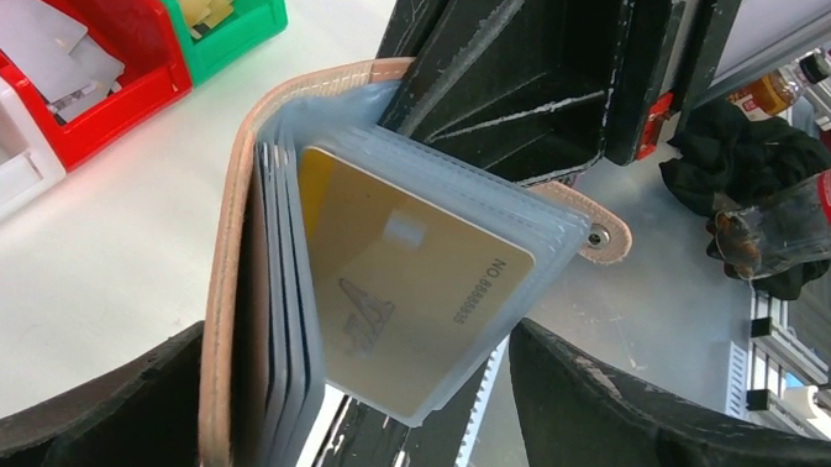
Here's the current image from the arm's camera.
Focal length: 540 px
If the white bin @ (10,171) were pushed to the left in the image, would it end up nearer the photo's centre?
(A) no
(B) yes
A
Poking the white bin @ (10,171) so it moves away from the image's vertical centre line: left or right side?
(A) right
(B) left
A
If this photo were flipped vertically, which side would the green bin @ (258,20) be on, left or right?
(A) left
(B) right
A
